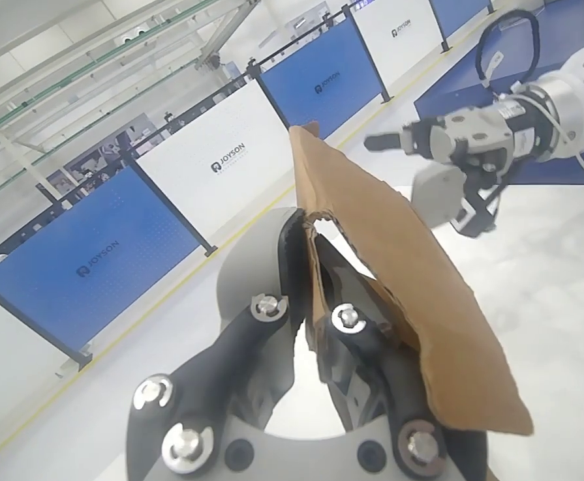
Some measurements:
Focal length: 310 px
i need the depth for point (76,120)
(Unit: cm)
Looks like 457.6 centimetres.
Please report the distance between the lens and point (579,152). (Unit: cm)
Somewhere near 26.1 centimetres.
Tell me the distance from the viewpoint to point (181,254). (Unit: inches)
Looks like 122.2 inches.
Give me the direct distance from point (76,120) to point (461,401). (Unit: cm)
Best guess: 580.9 centimetres.
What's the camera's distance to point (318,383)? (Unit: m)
Somewhere near 0.430 metres.
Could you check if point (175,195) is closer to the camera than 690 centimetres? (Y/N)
Y
